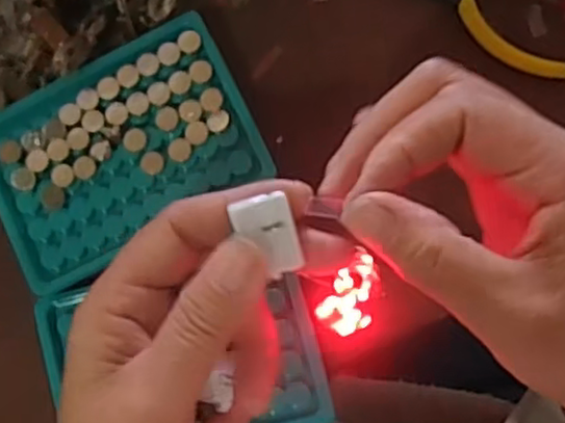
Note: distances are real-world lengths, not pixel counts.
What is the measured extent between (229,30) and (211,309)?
190mm

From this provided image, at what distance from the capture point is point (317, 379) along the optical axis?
0.329 m

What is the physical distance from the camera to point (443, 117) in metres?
0.221

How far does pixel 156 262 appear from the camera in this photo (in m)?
0.242

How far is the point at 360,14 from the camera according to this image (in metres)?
0.376

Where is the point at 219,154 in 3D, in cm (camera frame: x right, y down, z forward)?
(-3.1, -2.7, 34.6)

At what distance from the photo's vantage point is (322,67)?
37.3cm

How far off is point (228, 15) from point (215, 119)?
0.204 ft

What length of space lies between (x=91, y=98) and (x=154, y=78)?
33 millimetres

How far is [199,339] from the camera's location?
0.716 feet

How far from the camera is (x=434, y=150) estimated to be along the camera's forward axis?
22.3 cm

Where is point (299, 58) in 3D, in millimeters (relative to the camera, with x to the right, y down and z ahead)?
(8, -77, 372)

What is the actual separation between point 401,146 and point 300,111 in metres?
0.150

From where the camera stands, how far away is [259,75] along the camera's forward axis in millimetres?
367

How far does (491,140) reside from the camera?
0.217 metres

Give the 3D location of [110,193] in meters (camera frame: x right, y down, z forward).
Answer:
(-0.085, -0.008, 0.344)
